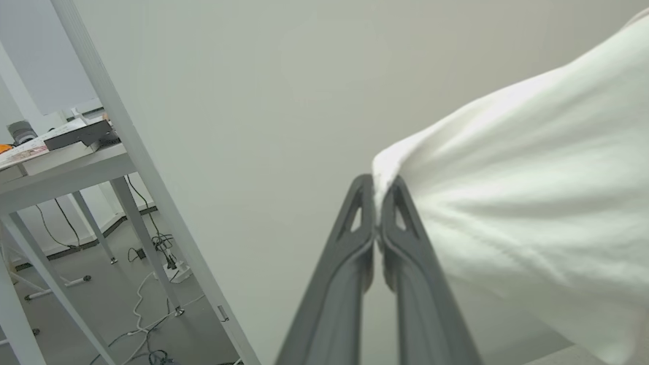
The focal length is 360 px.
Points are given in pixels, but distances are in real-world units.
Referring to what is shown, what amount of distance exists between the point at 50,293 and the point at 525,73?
107.53 inches

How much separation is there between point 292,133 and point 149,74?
0.206 meters

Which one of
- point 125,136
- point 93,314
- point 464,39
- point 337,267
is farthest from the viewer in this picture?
point 93,314

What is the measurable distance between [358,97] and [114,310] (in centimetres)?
179.6

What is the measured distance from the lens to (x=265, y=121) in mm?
510

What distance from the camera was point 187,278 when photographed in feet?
5.915

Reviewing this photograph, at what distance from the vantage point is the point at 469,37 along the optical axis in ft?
1.490

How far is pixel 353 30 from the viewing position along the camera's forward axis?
1.503 ft

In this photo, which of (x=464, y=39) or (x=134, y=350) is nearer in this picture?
(x=464, y=39)

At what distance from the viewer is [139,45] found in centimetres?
48.1

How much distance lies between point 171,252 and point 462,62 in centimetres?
193.5

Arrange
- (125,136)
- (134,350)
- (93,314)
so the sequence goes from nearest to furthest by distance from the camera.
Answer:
(125,136) → (134,350) → (93,314)

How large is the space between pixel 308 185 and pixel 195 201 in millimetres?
173

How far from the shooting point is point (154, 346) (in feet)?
4.600

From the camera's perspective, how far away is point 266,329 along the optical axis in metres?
0.661

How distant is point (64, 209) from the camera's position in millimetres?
2606

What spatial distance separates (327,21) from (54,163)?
0.526 meters

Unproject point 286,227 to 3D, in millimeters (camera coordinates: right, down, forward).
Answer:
(-59, 70, 576)

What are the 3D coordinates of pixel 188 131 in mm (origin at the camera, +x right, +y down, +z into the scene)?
(-191, -74, 520)

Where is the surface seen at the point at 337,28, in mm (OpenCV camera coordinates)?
(17, -203, 458)

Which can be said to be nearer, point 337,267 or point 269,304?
point 337,267

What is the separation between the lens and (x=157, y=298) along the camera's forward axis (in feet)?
5.729

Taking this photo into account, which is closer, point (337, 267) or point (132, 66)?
point (337, 267)
